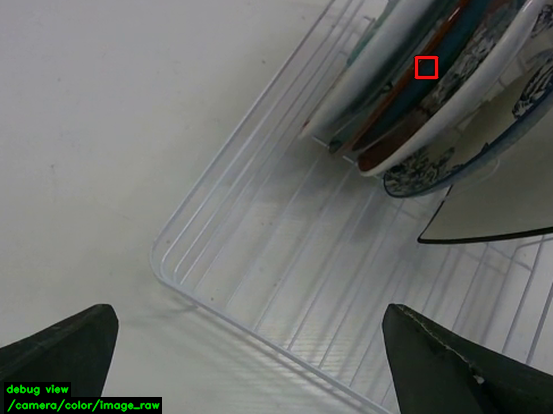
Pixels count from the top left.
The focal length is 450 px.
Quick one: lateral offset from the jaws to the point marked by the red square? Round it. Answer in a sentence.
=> To be in line with the point marked by the red square, the fingertips should slide 4 inches right.
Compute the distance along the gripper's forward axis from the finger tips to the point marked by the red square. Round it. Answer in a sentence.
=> The forward distance from the fingertips along the tool axis to the point marked by the red square is 8 inches.
